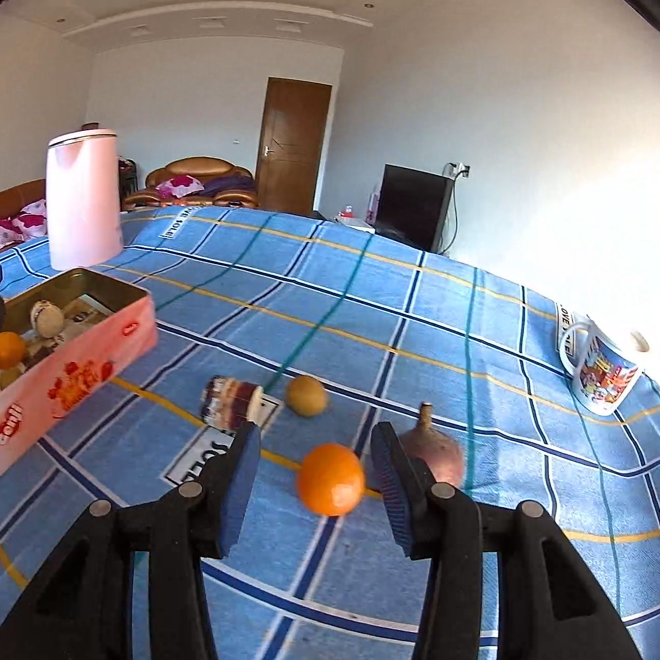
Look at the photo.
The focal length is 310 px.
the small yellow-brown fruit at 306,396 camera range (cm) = 20.5
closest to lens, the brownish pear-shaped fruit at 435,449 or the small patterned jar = brownish pear-shaped fruit
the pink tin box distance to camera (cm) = 15.6
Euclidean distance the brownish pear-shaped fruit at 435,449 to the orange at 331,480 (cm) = 5.5
